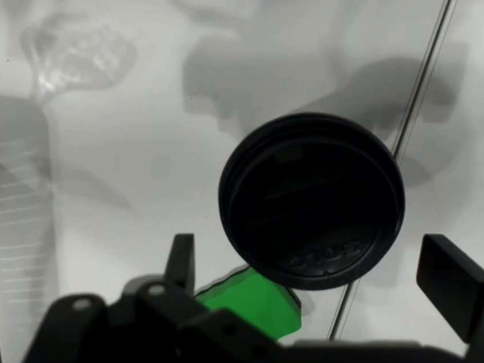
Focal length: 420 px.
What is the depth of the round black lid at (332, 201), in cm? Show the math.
Real span ≈ 7.4 cm
Edges: (219, 201), (404, 201)
Span in pixels = 404 − 219 = 185 px
Depth = focal length × real span ÷ span in pixels = 420 × 7.4 ÷ 185 = 16.8 cm
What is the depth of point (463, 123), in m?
0.251
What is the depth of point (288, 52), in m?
0.244
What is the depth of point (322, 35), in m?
0.239
